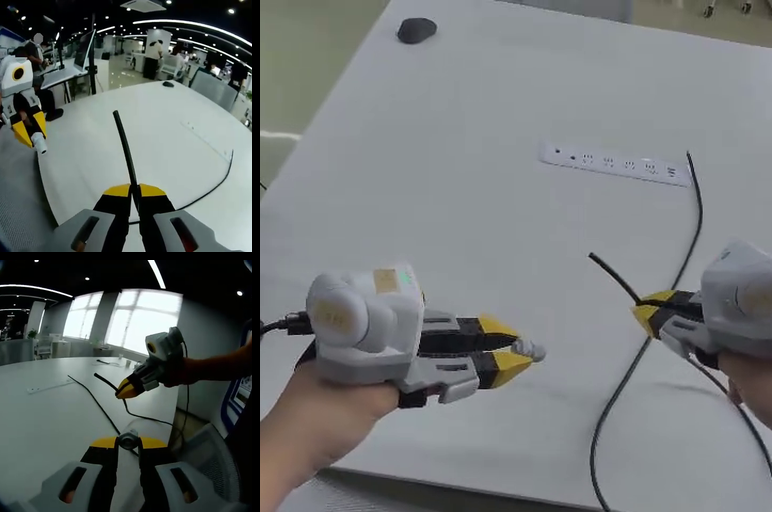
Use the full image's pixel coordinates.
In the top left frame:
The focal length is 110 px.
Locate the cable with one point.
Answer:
(124,147)

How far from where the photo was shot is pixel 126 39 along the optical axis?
4.30 m

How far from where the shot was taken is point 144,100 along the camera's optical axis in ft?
1.95

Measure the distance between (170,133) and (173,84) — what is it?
24.11 inches

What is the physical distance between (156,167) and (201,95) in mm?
862

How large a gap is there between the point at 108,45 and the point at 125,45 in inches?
33.07

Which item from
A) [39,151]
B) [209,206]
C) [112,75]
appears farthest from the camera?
[112,75]

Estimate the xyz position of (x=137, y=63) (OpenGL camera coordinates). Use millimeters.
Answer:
(408, 2410, -3766)

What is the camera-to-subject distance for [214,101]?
0.75 m

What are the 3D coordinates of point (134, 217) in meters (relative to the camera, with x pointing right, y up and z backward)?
(0.016, -0.206, -0.190)

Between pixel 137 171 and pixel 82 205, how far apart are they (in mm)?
174

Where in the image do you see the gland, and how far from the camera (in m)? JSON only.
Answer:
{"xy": [40, 144], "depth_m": 0.119}

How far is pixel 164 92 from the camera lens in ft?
2.34

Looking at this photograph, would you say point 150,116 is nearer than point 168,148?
No

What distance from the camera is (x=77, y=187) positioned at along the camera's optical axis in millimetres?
236

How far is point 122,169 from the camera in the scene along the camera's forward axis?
0.29 m

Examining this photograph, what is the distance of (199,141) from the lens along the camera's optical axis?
1.242ft

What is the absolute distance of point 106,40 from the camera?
4076 millimetres
